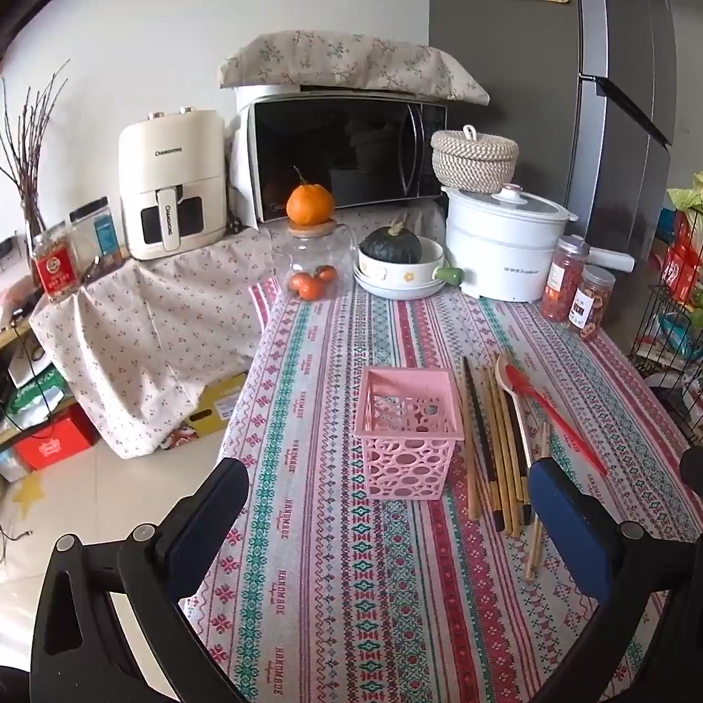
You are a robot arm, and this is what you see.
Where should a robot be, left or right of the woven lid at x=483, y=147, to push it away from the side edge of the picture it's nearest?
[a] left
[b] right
b
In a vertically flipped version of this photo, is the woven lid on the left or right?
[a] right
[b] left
a
